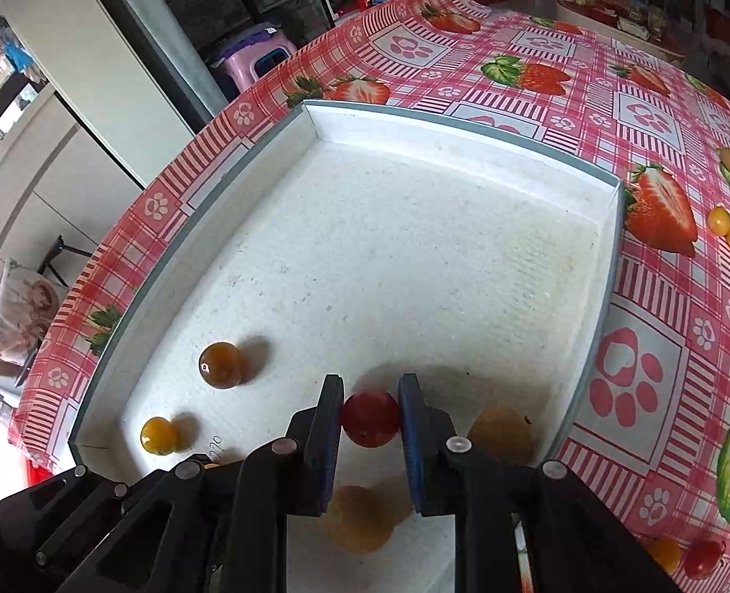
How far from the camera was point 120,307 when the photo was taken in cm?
17.8

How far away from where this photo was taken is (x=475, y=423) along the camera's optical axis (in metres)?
0.101

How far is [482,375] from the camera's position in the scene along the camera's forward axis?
0.404 ft

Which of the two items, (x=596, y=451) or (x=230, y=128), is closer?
(x=596, y=451)

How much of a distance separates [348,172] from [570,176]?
0.433ft

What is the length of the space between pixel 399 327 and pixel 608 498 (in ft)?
0.413

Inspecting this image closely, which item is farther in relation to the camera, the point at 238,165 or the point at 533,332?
the point at 238,165

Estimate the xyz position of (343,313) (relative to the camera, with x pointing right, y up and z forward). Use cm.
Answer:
(-1.0, -0.8, 15.0)

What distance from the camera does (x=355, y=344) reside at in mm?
142

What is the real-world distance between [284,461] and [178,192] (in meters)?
0.198

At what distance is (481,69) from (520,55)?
0.229 feet

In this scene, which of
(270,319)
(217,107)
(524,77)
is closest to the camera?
(270,319)

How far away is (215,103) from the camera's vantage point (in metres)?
0.922

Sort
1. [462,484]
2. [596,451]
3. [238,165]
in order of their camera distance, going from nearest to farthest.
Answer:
[462,484]
[596,451]
[238,165]

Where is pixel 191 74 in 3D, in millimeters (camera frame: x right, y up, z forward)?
(-594, 763, 783)

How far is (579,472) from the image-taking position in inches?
3.74

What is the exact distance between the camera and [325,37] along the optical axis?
0.211 metres

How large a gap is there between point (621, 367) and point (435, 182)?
5.48 inches

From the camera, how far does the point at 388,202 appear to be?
17.5 cm

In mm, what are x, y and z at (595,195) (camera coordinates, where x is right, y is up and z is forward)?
(115, 51, 124)

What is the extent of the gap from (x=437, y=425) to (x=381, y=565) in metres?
0.073

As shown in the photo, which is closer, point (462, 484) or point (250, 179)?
point (462, 484)

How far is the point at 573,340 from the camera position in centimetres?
11.6
